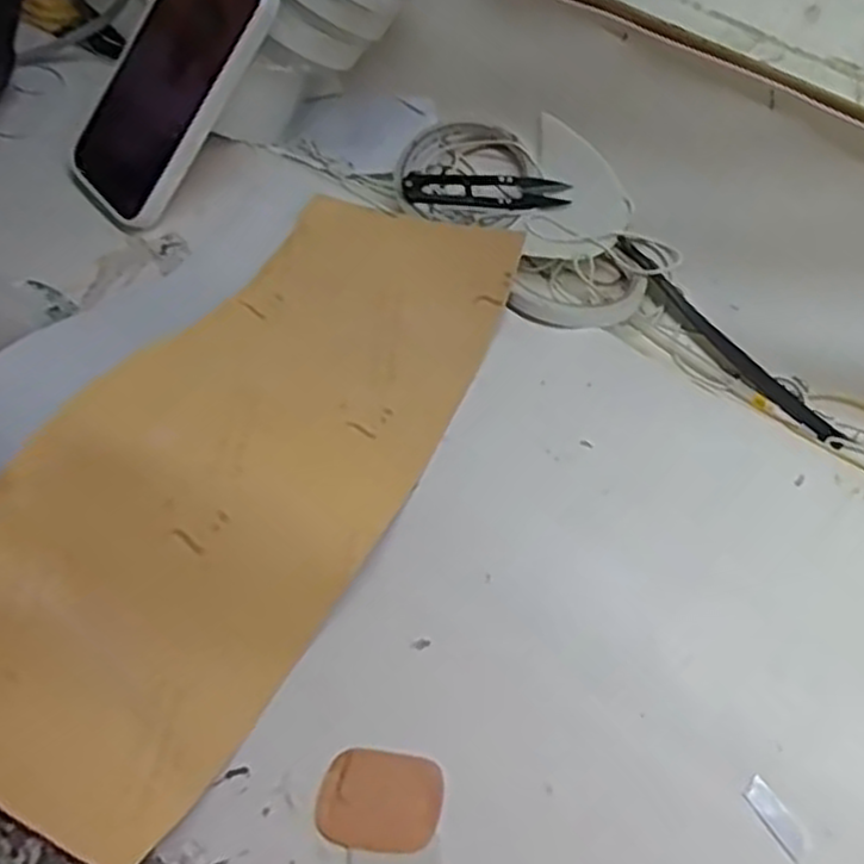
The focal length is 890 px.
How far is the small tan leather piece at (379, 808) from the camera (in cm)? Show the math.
Edge pixels: (316, 801), (443, 801)
Physical size ≈ 5.2 cm
Apparent size = 443 - 316 = 127 px
Distance = focal length × physical size / apparent size = 890 × 5.2 / 127 = 36.4 cm
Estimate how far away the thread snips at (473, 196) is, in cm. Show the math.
Edge pixels: (401, 193), (571, 200)
Physical size ≈ 10.6 cm
Apparent size = √((571 - 401)² + (200 - 193)²) = 170 px
Distance = focal length × physical size / apparent size = 890 × 10.6 / 170 = 55.5 cm
